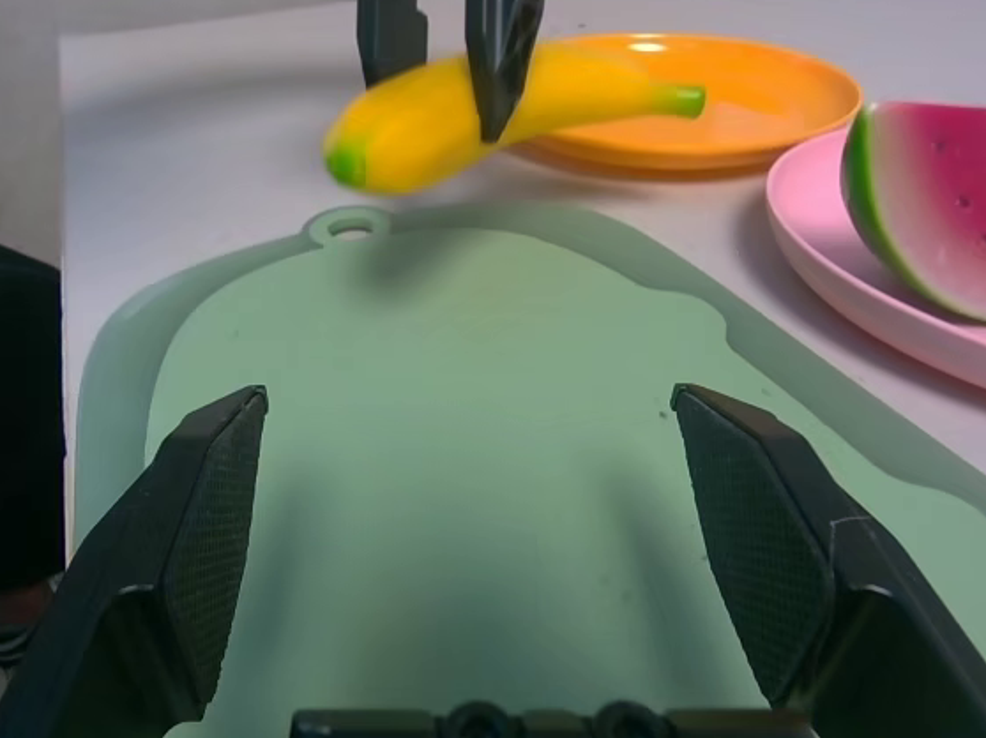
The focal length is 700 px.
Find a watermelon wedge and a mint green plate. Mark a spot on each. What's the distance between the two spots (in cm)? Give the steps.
Watermelon wedge: pixel (914, 158), depth ≈ 21.6 cm
Mint green plate: pixel (476, 518), depth ≈ 17.4 cm
Offset in the image plane ≈ 17.5 cm
Depth offset = 21.6 − 17.4 = 4.2 cm
Distance = √(offset in the image plane² + depth offset²) = √(17.5² + 4.2²) = 18.0 cm
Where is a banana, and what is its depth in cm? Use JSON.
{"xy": [409, 135], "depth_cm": 21.6}
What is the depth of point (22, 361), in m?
0.452
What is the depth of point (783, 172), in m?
0.259
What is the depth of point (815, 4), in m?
0.515
